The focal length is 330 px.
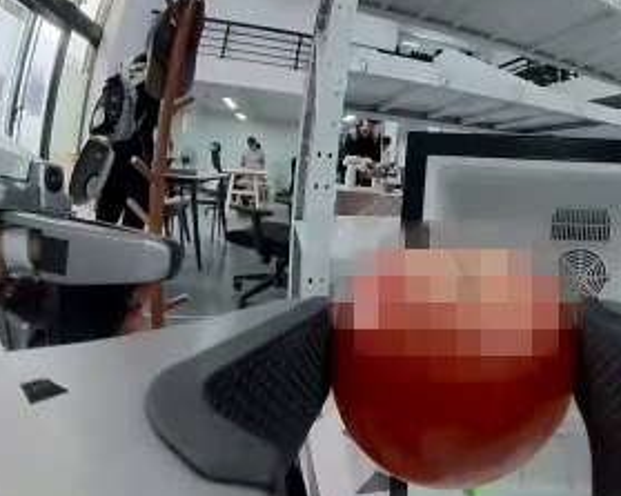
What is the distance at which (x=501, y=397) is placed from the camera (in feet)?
0.253

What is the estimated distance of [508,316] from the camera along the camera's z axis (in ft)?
0.254

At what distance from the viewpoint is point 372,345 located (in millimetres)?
90

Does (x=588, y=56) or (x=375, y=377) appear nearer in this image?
(x=375, y=377)

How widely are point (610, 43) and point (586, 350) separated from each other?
1.575 meters

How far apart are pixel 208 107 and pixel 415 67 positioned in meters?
6.124

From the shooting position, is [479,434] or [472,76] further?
[472,76]

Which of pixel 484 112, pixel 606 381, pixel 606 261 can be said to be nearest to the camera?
pixel 606 381

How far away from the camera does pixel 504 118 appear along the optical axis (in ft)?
3.372

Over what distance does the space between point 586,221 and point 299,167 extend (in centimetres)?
98.9

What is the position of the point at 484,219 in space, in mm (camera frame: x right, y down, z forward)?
(247, -32, 450)

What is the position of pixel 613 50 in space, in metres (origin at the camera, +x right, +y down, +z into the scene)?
(1.260, -0.794, 0.863)

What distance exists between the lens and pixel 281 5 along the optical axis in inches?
217.62

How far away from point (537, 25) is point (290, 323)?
4.700 feet

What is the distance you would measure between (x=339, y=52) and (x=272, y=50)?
20.146 ft

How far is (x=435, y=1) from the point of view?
3.044 ft

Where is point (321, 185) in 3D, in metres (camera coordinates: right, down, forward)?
(0.018, -0.115, 0.651)

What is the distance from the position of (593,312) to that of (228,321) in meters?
0.091

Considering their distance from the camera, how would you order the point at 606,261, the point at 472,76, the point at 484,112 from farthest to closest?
the point at 484,112
the point at 472,76
the point at 606,261

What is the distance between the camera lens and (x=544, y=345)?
3.00 inches

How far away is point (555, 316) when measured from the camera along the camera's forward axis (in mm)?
77

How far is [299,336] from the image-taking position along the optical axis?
9.0 cm

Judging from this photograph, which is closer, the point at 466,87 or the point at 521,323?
the point at 521,323
